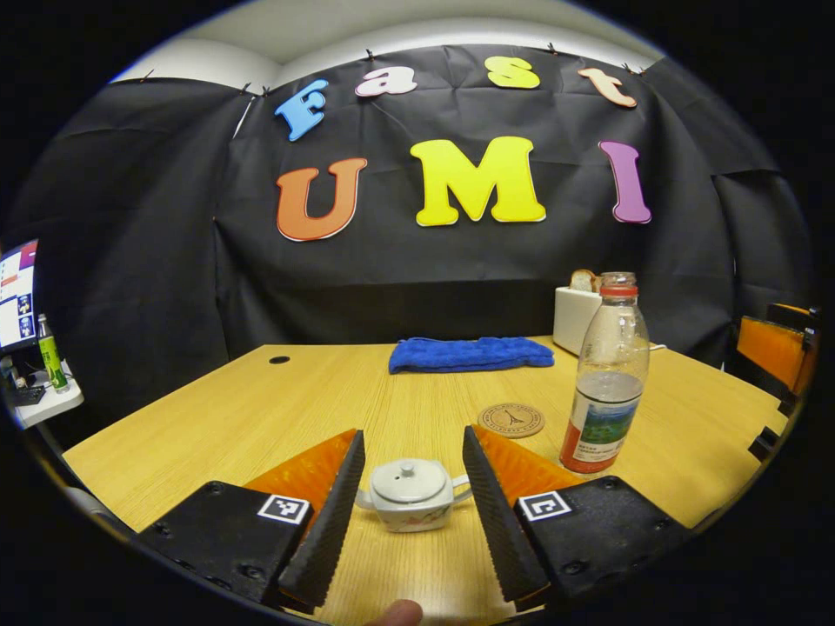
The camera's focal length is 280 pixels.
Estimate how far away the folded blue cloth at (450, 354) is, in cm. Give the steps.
Physical size ~ 32.6 cm
Opposite edges: (390, 355), (553, 353)
Size in the image = sqrt((553 - 390)**2 + (355 - 353)**2) = 163 px
Depth = focal length * physical size / size in the image = 280 * 32.6 / 163 = 56.0 cm
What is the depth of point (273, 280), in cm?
73.3
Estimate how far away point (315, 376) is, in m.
0.501
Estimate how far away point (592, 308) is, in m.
0.438
